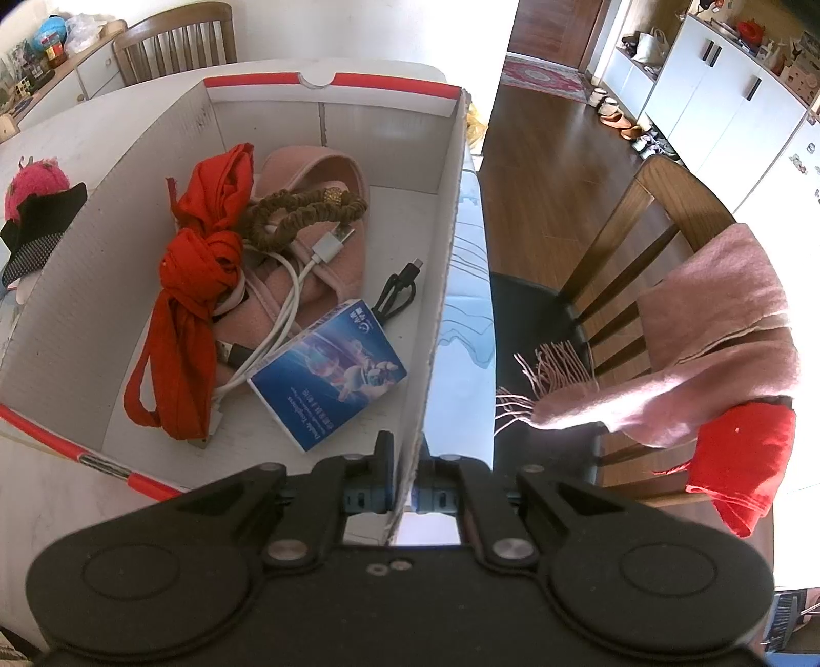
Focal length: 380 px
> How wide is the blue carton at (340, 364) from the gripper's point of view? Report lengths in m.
Around 0.051 m, I'd say.
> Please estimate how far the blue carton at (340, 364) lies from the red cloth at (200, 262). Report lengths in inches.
Roughly 3.9 in.
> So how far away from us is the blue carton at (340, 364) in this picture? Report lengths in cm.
That's 19.7 cm.
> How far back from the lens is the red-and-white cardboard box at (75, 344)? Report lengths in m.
Approximately 0.166 m.
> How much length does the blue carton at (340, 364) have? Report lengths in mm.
close to 73 mm
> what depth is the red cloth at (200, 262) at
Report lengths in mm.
Depth: 189 mm.
